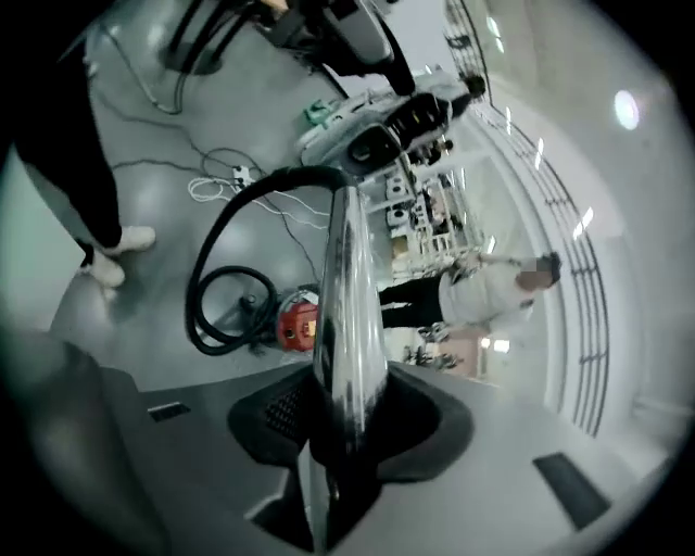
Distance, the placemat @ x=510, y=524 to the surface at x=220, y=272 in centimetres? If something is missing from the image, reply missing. missing
